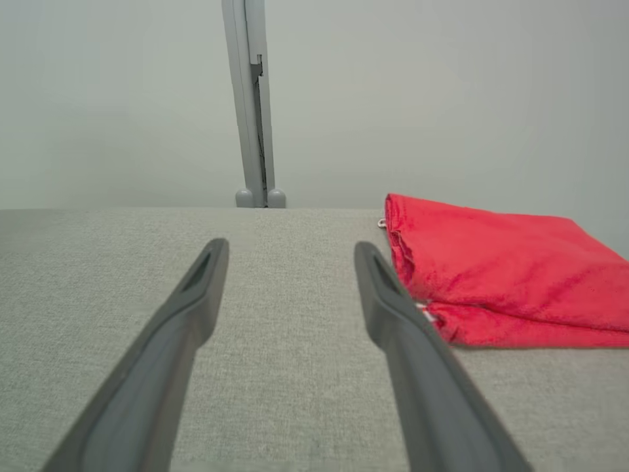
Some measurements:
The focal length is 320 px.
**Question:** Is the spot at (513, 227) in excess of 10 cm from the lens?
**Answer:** yes

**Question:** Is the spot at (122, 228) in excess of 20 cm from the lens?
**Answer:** yes

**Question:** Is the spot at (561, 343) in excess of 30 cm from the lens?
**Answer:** no

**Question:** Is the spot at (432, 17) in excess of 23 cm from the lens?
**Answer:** yes

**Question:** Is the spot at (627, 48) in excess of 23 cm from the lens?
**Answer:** yes

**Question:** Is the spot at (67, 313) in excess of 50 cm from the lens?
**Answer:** no

